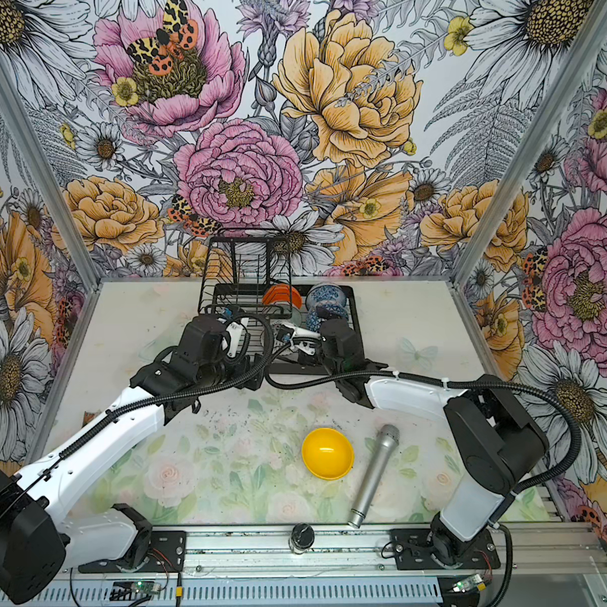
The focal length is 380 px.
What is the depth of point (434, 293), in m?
1.238
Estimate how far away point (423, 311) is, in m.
1.172
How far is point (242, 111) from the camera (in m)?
0.888
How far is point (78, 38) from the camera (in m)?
0.778
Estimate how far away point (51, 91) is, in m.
0.850
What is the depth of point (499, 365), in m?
1.083
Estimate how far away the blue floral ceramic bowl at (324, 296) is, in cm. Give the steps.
Opposite edges: (305, 299), (344, 293)
True span: about 11.3 cm
Apparent span = sqrt((344 - 305)^2 + (299 - 293)^2) = 39 px
Distance from the camera = focal length * true span / apparent span = 380 * 11.3 / 39 = 110.1 cm
